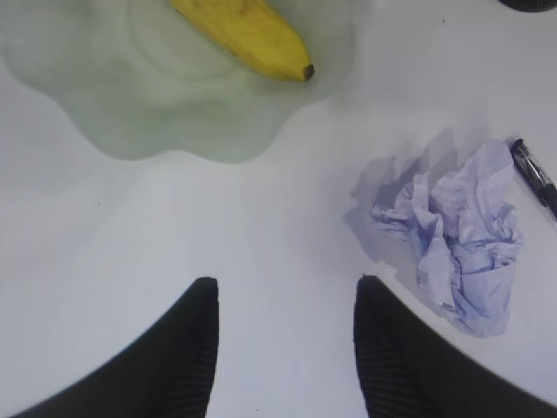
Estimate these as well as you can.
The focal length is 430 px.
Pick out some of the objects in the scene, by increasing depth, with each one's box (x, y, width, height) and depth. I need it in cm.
- yellow banana: [171, 0, 143, 82], 25.3 cm
- crumpled paper: [370, 141, 153, 197], 26.2 cm
- green glass bowl: [0, 0, 353, 163], 29.2 cm
- black pen: [510, 139, 47, 80], 30.0 cm

